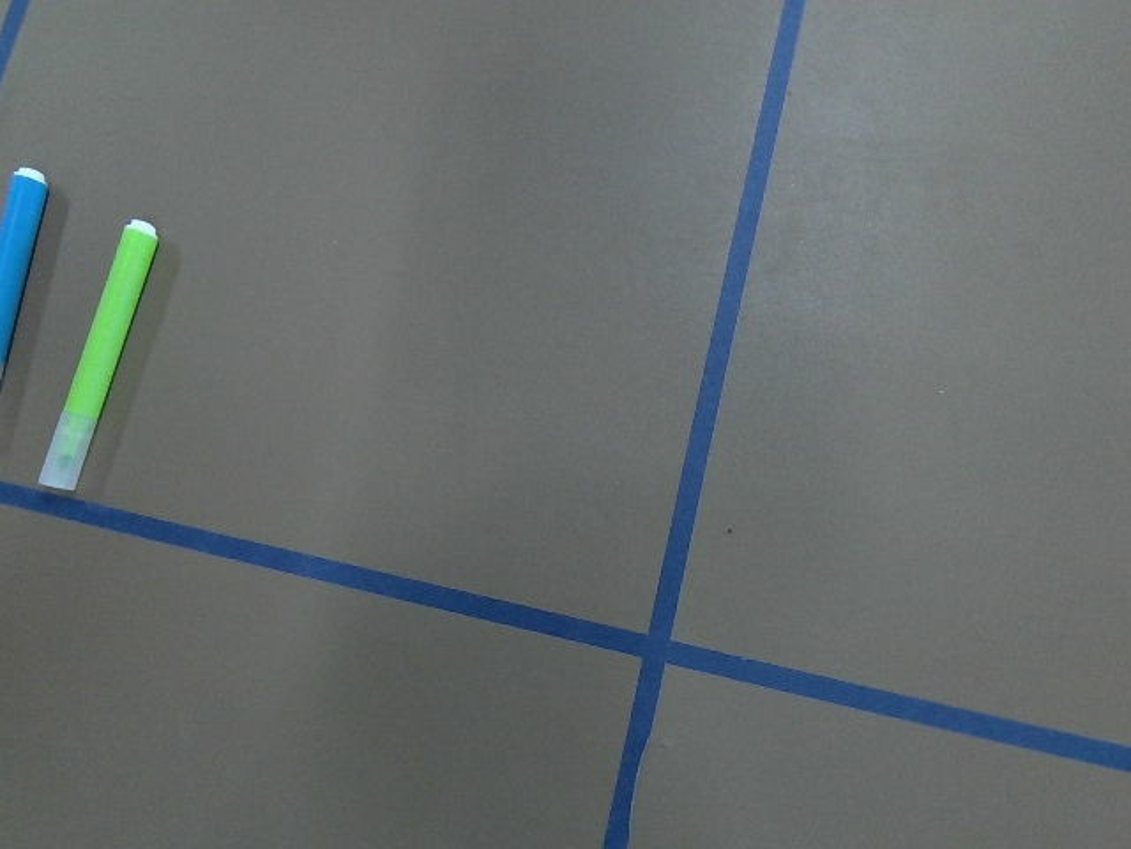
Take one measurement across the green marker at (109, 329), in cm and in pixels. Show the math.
Real span ≈ 13.2 cm
Opposite edges: (56, 487), (146, 222)
Apparent span = √((146 - 56)² + (487 - 222)²) = 280 px
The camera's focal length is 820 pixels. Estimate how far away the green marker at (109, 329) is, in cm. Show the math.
Depth = focal length · real span / apparent span = 820 · 13.2 / 280 = 38.7 cm
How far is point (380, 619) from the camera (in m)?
0.37
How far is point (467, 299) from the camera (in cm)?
39.1
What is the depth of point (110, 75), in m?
0.42
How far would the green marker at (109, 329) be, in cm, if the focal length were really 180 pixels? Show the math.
Depth = focal length · real span / apparent span = 180 · 13.2 / 280 = 8.5 cm
